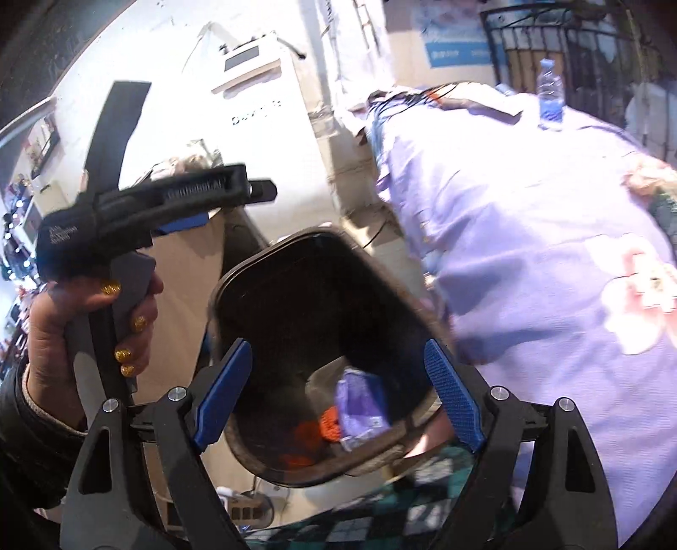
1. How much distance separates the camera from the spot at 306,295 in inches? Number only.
16
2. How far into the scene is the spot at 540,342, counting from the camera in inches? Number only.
5
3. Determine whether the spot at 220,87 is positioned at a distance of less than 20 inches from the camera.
no
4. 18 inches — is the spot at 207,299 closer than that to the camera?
no
